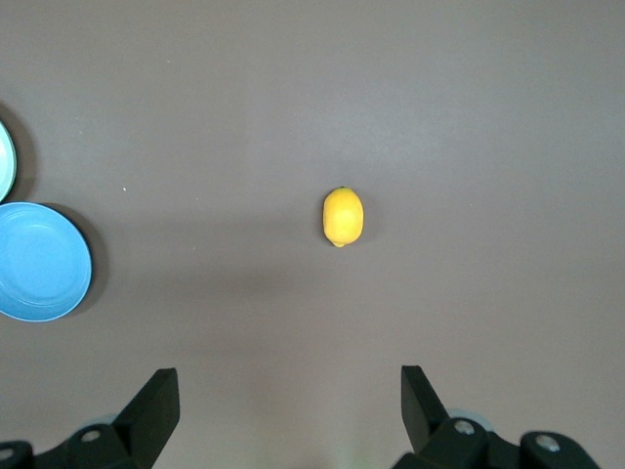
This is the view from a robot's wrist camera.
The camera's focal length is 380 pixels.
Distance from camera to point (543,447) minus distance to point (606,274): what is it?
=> -529mm
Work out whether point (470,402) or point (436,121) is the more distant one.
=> point (470,402)
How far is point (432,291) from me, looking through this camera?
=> 631mm
